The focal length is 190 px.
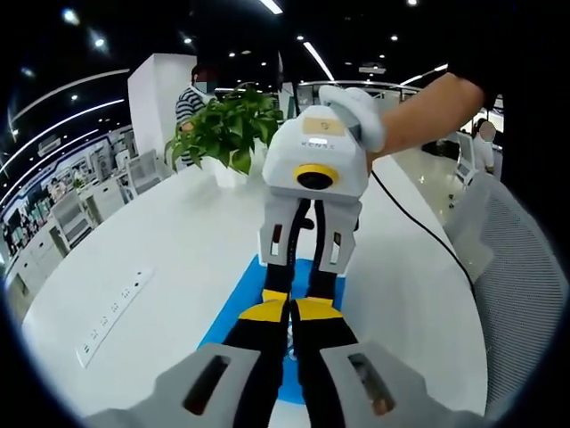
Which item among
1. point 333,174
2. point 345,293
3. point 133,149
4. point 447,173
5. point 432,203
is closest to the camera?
point 333,174

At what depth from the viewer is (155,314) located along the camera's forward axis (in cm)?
21.3

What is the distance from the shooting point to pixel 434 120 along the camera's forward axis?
161 millimetres

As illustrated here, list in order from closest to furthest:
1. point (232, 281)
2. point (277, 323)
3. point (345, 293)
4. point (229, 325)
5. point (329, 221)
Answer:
point (277, 323)
point (329, 221)
point (229, 325)
point (345, 293)
point (232, 281)

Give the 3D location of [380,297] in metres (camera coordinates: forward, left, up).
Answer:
(0.223, -0.128, -0.115)

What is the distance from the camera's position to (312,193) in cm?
14.4

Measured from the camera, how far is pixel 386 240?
322 mm

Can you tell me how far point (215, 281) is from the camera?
0.916 feet

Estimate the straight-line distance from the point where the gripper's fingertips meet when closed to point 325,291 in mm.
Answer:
36

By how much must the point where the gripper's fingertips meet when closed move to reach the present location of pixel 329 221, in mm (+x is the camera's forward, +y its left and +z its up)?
(38, -30, 53)

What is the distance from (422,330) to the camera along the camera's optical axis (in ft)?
0.527

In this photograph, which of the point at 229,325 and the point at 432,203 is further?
the point at 432,203

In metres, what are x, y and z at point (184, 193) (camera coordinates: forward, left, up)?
(0.644, 0.402, 0.081)

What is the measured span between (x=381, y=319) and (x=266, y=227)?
0.614 feet

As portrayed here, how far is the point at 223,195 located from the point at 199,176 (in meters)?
0.333

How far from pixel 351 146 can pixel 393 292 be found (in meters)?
0.227

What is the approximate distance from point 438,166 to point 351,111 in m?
4.643

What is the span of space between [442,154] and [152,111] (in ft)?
21.526

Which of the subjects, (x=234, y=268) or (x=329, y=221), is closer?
(x=329, y=221)

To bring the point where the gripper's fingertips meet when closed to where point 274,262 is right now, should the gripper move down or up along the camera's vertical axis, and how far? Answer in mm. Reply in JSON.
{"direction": "up", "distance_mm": 19}

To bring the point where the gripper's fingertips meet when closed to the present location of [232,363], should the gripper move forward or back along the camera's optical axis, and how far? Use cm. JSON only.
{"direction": "back", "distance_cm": 6.9}

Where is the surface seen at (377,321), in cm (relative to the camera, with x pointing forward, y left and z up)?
(19.2, -11.2, -13.5)

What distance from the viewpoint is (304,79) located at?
487.8 cm

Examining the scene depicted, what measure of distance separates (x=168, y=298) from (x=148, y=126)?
11.035ft

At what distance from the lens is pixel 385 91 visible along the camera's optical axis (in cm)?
441.0

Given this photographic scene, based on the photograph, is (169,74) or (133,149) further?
(133,149)

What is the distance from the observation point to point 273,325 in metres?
0.077
